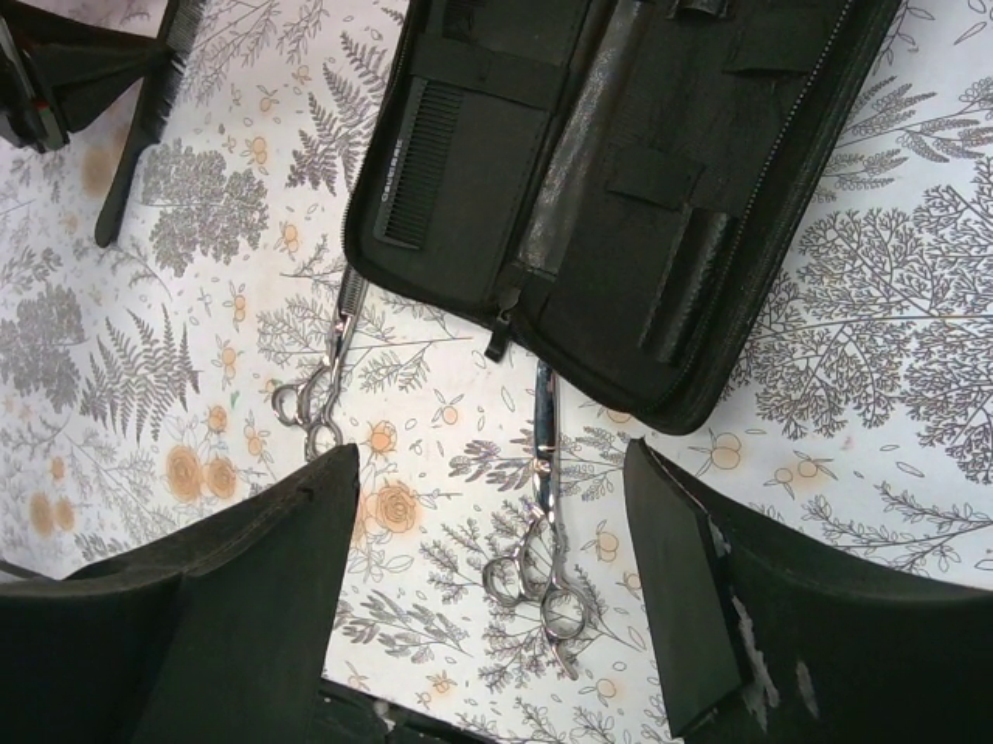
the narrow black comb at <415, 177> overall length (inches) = 3.1
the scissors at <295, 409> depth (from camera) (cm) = 36.4
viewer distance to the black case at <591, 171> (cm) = 25.2
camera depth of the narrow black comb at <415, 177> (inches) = 11.6
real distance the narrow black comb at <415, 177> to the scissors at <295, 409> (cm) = 15.8
